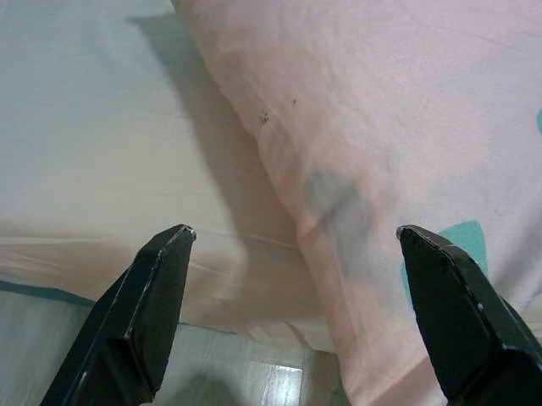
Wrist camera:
Guess how far the spot at pixel <102, 147> is from the lens. I need it in cm. Leave out the unit.
Answer:
34.6
Which one is farther, camera-wise: the spot at pixel <363, 145> or the spot at pixel <72, 27>?
Answer:
spot at pixel <72, 27>
What's the as-the-crow-flies distance from the spot at pixel <102, 147> to the spot at pixel <27, 259>? I need it in cm. Leave out the unit.
Answer:
15.2
Report the depth value at the spot at pixel <27, 259>. I need it in cm. Leave out the unit.
Answer:
37.2
Which is closer to where the photo was taken from, the spot at pixel <110, 59> or the spot at pixel <317, 283>?
Answer:
spot at pixel <317, 283>
